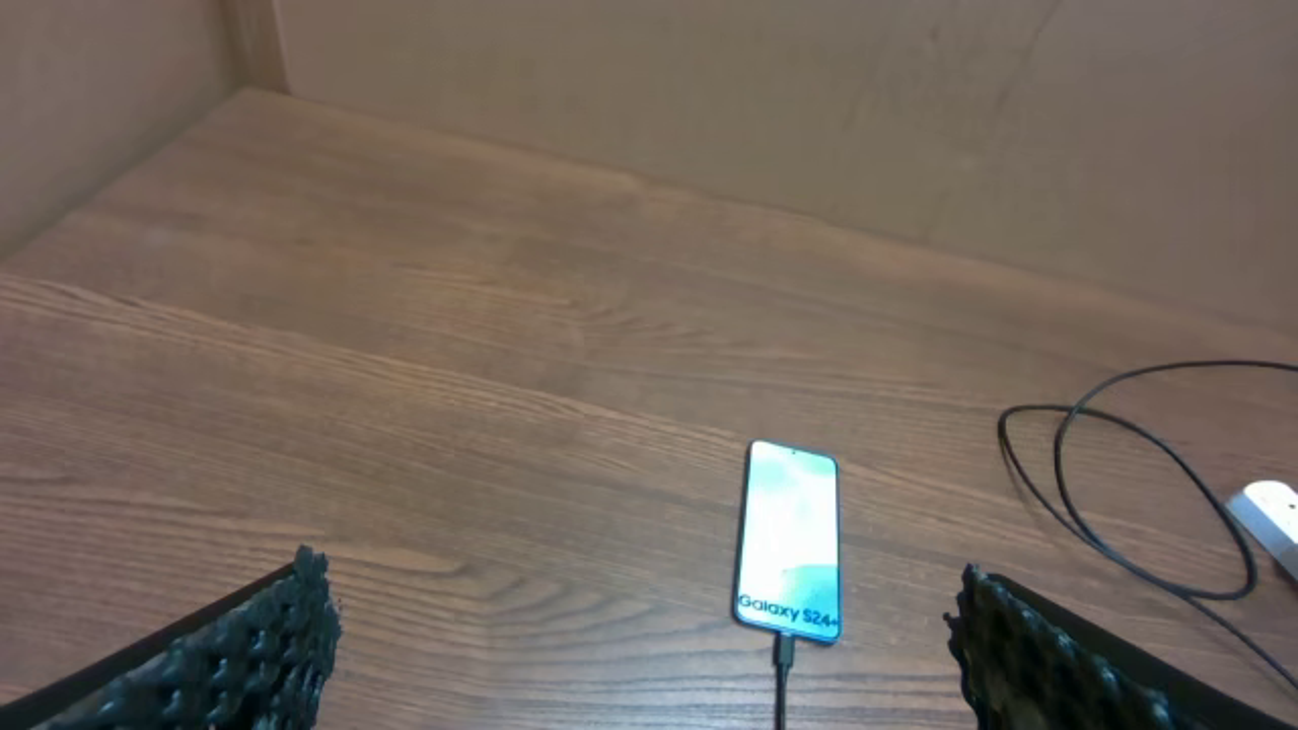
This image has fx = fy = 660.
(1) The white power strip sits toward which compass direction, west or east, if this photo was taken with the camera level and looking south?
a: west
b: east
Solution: a
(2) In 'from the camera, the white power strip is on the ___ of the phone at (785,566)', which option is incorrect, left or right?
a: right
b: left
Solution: b
